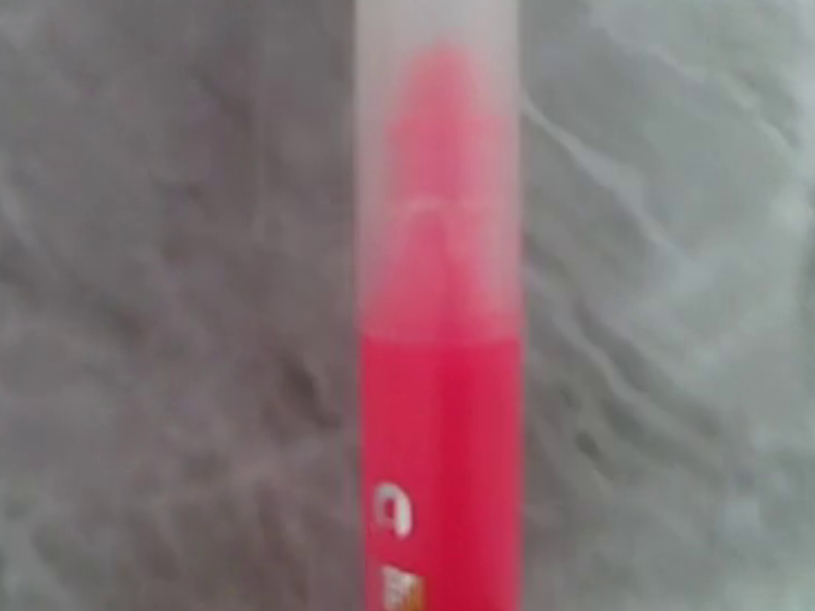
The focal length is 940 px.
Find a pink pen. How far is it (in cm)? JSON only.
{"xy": [437, 34], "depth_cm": 8.0}
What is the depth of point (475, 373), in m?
0.08
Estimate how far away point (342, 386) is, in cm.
11.3
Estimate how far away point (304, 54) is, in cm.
11.4
